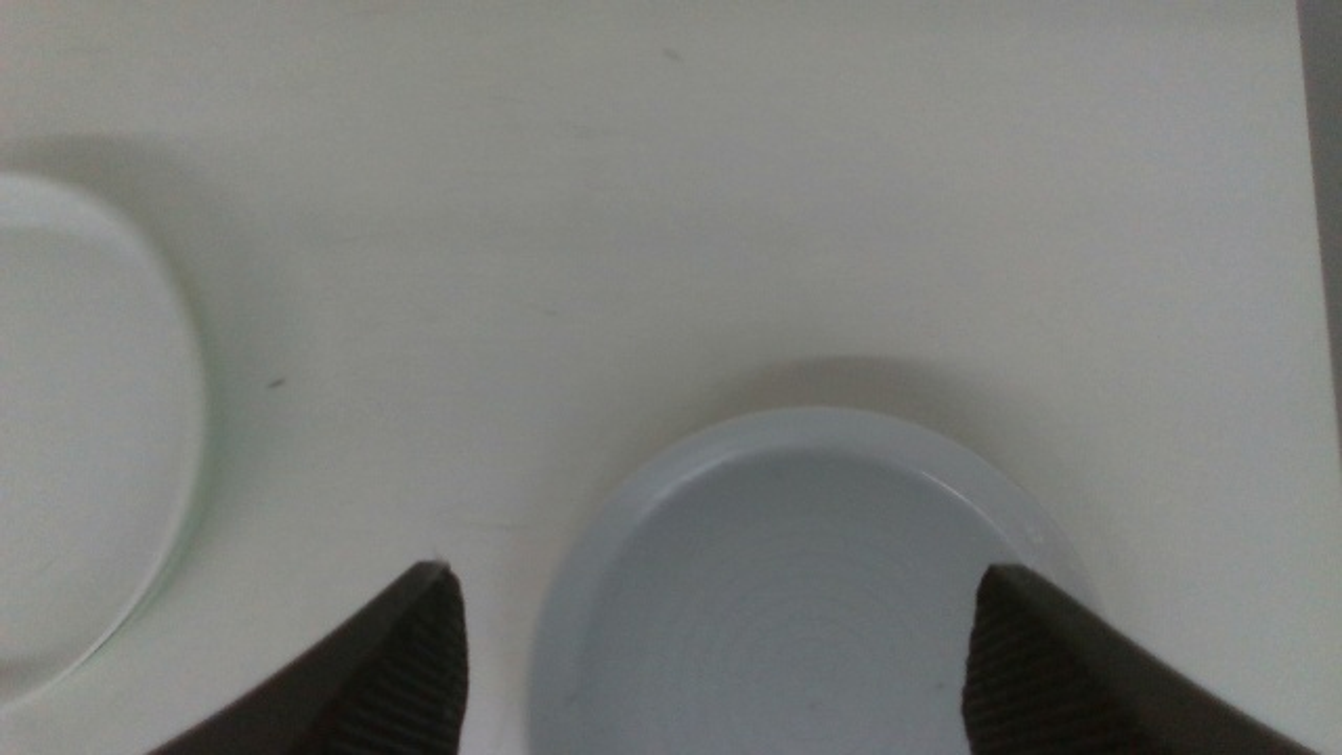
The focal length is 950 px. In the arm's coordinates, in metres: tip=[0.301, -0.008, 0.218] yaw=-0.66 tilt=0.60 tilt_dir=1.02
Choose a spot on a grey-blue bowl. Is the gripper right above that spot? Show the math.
Grey-blue bowl: pixel (808, 577)
Where the gripper would land: (735, 627)
Error right in the image ≈ 0.024 m
Error up in the image ≈ 0.016 m
Image right, in the arm's axes = (cos(yaw), sin(yaw)) = (cos(-0.66), sin(-0.66)) = (0.790, -0.613)
Image up, in the arm's axes = (-sin(yaw), cos(yaw)) = (0.613, 0.790)
Move = error right × image right + error up × image up = 0.024 × (0.790, -0.613) + 0.016 × (0.613, 0.790) = (0.029, -0.002) m
Goal = tip + move = (0.301, -0.008) + (0.029, -0.002) = (0.330, -0.010) m
Distance to move = √(0.029² + (-0.002)²) = 0.029 m
Lined up (within 0.02 m)? 0.029 ≥ 0.02, so no
